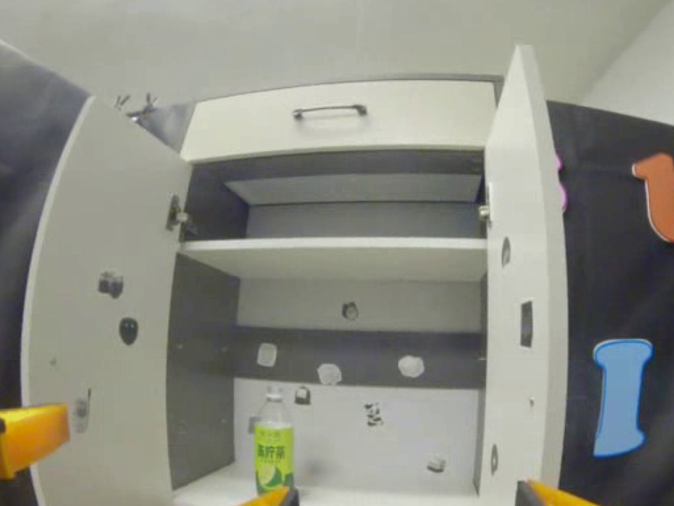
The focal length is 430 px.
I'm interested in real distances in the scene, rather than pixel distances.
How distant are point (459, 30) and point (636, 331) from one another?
1942 mm

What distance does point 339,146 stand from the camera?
614 millimetres

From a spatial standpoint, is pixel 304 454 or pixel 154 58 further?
pixel 154 58

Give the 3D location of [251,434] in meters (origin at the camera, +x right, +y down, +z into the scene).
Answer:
(-0.188, 0.413, 0.783)

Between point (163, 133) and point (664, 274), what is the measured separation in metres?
1.368

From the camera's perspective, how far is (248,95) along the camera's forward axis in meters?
0.680

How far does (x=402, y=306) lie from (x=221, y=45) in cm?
205.8

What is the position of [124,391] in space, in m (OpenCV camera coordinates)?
(-0.281, 0.185, 0.467)

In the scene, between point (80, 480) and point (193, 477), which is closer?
point (80, 480)

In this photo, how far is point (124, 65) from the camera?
2078mm

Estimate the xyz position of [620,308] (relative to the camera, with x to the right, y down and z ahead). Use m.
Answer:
(0.640, 0.122, 0.791)

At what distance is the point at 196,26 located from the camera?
1883 millimetres

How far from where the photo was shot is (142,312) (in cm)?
52.3

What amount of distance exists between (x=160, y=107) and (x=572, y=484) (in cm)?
156.2

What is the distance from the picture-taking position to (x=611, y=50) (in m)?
1.798

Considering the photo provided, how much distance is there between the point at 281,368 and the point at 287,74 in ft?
6.961

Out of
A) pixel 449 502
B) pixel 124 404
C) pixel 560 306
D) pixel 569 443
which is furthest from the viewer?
pixel 569 443

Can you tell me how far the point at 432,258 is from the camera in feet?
2.061

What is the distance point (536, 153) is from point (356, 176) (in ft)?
1.446

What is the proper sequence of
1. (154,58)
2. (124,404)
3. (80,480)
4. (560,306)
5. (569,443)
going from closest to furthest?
(560,306), (80,480), (124,404), (569,443), (154,58)

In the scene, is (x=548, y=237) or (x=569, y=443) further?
(x=569, y=443)

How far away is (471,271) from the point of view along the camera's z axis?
70.0 centimetres

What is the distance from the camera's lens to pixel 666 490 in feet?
2.078
